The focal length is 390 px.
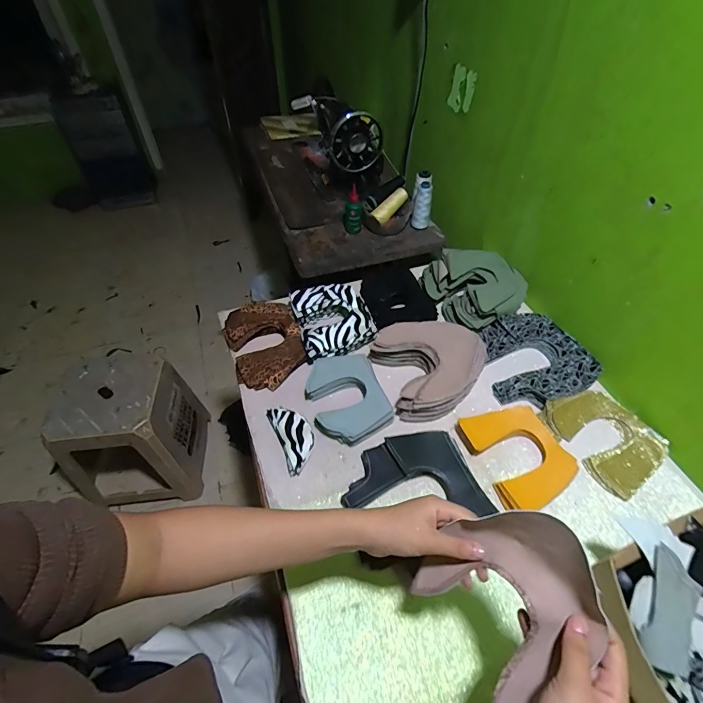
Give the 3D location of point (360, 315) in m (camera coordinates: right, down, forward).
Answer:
(0.018, -0.068, 0.735)

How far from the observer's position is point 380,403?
0.633 m

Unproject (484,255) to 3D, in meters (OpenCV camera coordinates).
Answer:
(0.275, -0.198, 0.802)

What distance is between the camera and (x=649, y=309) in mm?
567

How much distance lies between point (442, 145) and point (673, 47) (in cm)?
54.3

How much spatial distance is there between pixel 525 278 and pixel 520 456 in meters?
0.379

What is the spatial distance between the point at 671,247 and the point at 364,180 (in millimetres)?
692

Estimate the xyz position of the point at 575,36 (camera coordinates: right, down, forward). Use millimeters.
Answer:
(329, -463, 570)

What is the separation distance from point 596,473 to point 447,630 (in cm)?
31.6

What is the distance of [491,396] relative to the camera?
2.188ft

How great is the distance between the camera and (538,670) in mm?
311

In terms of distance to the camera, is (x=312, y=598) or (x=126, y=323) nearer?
(x=312, y=598)

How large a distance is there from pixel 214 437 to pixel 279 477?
0.929 metres

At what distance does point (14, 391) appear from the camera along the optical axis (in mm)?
1533

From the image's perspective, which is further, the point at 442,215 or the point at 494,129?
the point at 442,215

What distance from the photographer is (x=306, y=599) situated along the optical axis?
0.480m

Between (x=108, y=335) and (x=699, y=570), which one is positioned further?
(x=108, y=335)

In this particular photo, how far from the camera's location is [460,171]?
36.67 inches

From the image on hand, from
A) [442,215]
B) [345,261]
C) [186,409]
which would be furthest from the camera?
[186,409]

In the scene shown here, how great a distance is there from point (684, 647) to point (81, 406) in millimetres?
1264

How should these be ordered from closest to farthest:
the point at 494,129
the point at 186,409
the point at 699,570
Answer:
the point at 699,570 < the point at 494,129 < the point at 186,409

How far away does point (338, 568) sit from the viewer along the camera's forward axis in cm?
49.7

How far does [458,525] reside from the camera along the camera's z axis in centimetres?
37.6
